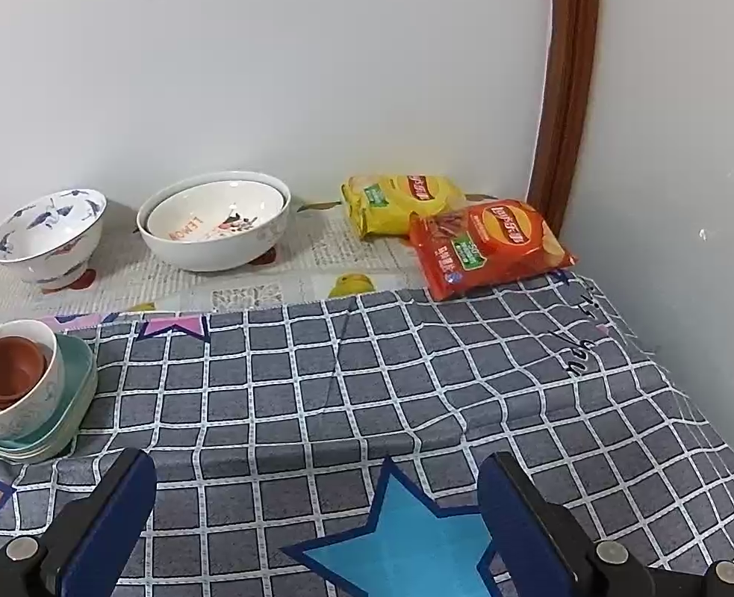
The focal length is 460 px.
Prompt: Checking: how far is the checked counter at (382, 392) from my camera right now? Use mm.
Response: ~413 millimeters

Prompt: Checking: how far is the spot at pixel (132, 121) from my camera right now? Use mm.
Response: ~550 millimeters

Prompt: Checking: how far is the spot at pixel (635, 126) from my camera right now? Use mm.
Response: ~549 millimeters

Prompt: Checking: how far is the spot at pixel (193, 423) from my camera right now? Use mm.
Response: ~370 millimeters

Prompt: Checking: how far is the spot at pixel (58, 174) from my camera right now? Use mm.
Response: ~553 millimeters

Prompt: Checking: how far is the spot at pixel (74, 122) from my camera right now? Use mm.
Response: ~521 millimeters

Prompt: What is the distance between the camera and the spot at pixel (393, 456)? Use mm.
Response: ~356 millimeters

